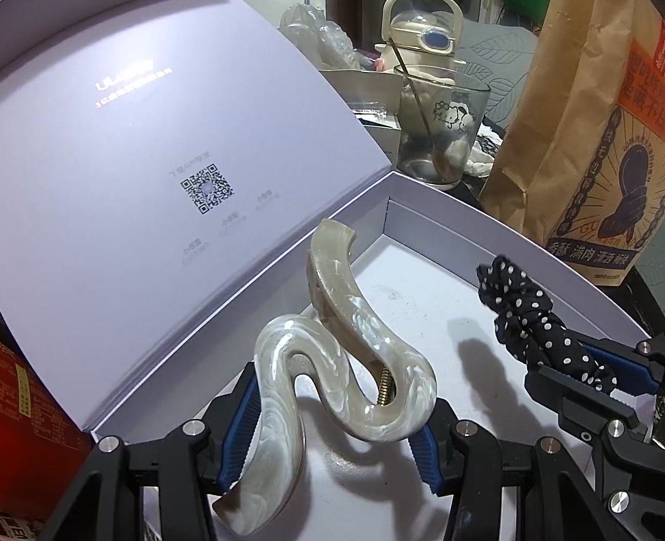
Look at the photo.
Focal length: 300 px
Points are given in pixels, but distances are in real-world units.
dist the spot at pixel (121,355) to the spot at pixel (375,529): 0.14 m.
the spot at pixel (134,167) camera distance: 0.11 m.
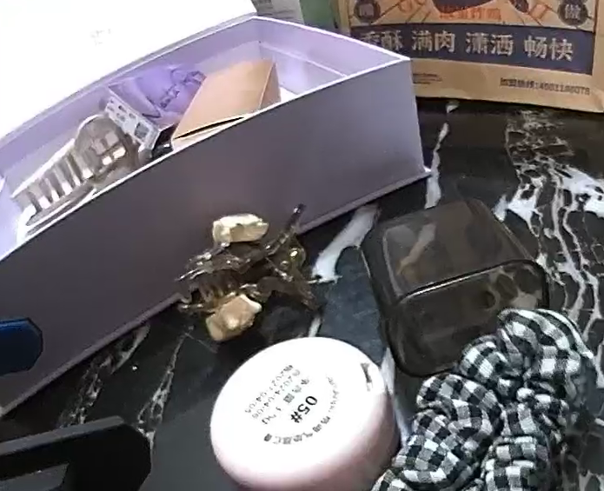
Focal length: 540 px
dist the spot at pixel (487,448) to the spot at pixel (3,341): 0.16 m.
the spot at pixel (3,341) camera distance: 0.16 m.
